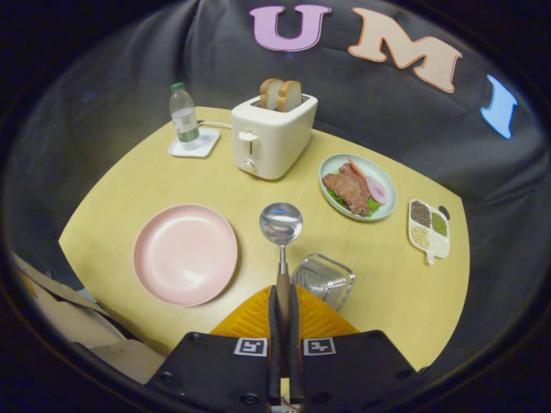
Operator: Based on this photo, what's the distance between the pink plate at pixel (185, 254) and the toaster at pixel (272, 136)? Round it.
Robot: about 29 cm
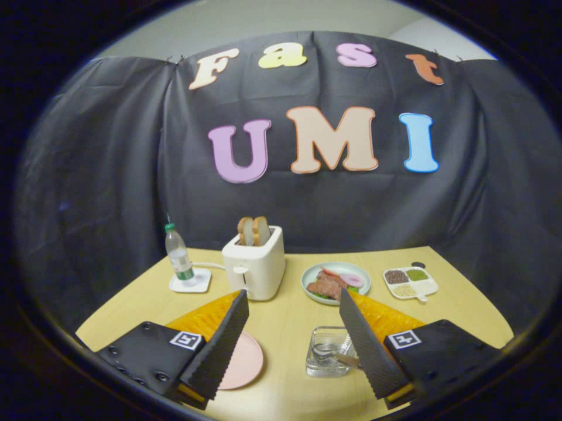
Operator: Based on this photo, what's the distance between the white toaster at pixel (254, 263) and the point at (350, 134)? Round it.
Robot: about 65 cm
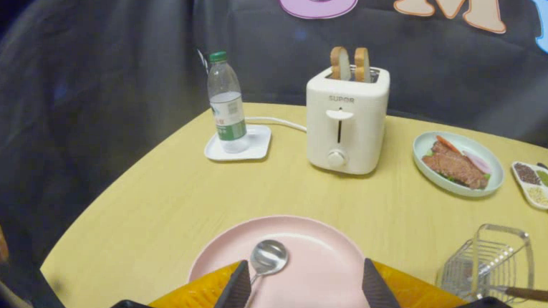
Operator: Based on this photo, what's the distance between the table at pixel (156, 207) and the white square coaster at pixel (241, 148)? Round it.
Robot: about 22 cm
